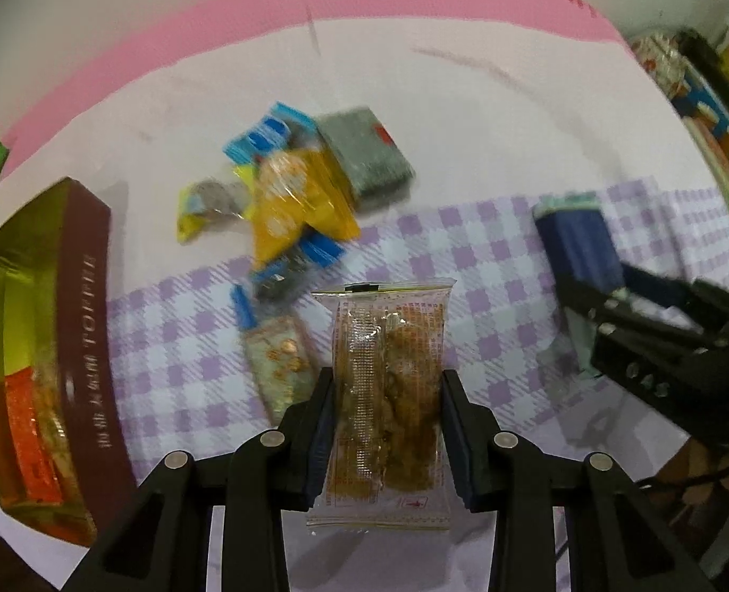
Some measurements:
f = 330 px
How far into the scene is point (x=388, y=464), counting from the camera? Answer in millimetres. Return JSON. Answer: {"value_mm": 100}
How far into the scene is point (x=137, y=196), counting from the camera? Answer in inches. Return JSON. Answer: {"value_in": 7.7}
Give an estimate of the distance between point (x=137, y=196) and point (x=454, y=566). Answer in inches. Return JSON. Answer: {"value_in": 13.0}
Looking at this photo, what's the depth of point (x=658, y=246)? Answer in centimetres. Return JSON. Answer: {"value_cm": 19.3}
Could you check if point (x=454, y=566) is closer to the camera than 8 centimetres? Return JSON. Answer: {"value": false}
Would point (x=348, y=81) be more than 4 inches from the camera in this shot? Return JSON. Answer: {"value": true}
